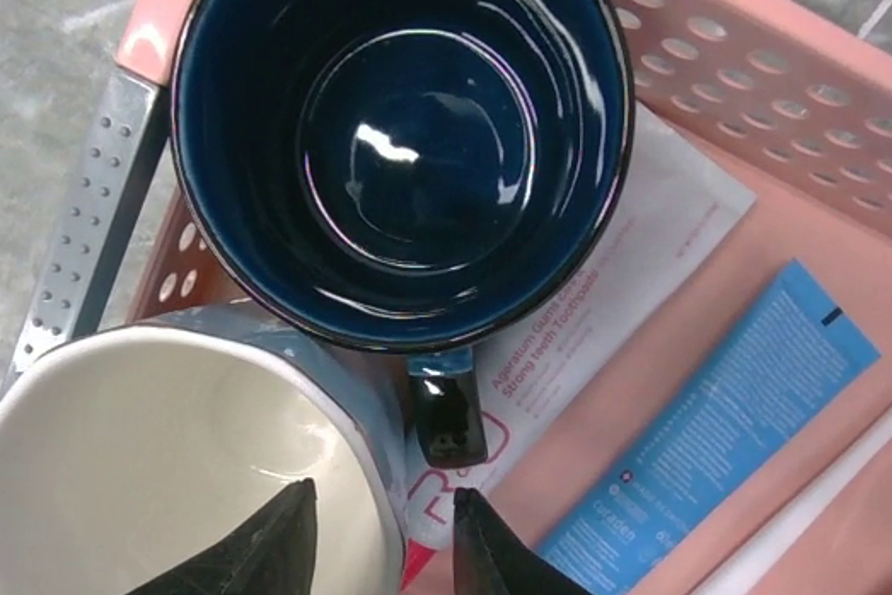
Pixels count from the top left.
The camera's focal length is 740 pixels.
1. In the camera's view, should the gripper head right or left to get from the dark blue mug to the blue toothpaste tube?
Right
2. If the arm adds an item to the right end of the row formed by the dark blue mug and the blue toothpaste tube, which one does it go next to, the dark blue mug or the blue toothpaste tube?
The blue toothpaste tube
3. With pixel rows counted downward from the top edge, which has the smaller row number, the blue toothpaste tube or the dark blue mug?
The dark blue mug
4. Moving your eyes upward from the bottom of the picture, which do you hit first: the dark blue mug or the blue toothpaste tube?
The blue toothpaste tube
